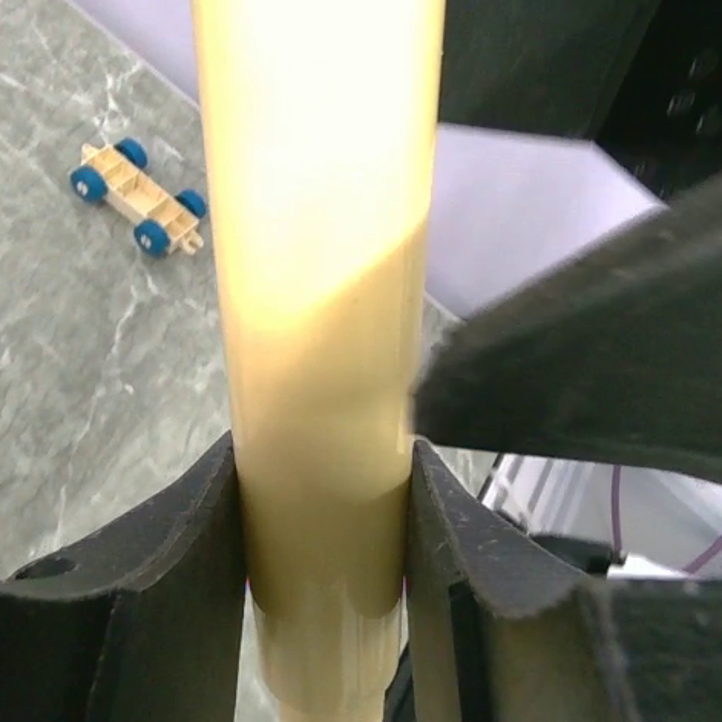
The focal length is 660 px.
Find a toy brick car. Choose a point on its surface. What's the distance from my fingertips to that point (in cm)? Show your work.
Where the fingertips would meet: at (334, 450), depth ~ 14.9 cm
Toy brick car: at (108, 180), depth ~ 52.6 cm
Forward = object depth - fingertip depth = 52.6 - 14.9 = 37.7 cm
Right of the fingertips ~ -19.6 cm
Down from the fingertips ~ -17.1 cm
Distance = sqrt(forward**2 + right**2 + down**2) = sqrt(37.7**2 + (-19.6)**2 + (-17.1)**2) = 45.8 cm
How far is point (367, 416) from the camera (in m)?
0.102
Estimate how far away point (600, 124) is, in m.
0.154
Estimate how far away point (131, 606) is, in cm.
6.1
